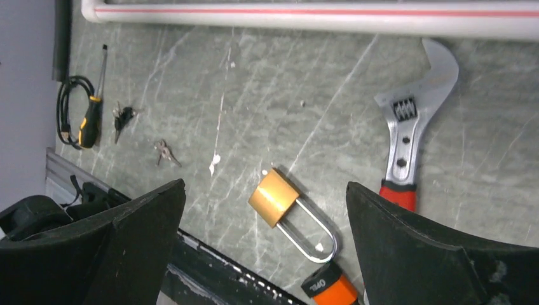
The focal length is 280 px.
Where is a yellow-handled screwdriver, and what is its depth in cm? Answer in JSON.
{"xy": [90, 126], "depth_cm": 51.6}
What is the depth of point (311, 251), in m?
0.312
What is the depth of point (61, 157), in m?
0.635
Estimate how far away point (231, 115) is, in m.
0.358
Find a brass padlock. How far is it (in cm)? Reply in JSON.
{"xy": [274, 197], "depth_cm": 31.2}
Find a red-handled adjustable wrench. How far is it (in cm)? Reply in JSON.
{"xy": [410, 103], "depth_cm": 23.6}
